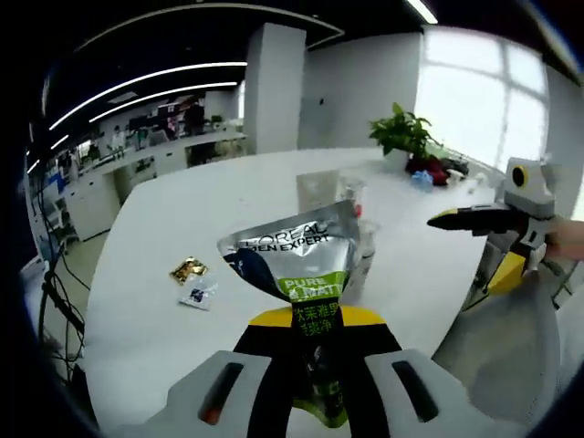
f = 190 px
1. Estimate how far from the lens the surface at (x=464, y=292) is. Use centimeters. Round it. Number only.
28
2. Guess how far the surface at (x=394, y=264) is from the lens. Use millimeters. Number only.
357
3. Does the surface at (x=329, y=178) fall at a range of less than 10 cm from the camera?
Nope.
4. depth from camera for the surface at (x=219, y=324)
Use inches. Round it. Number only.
9
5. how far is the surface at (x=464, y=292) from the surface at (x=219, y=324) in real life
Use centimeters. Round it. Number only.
44
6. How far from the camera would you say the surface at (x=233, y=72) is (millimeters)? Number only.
3637
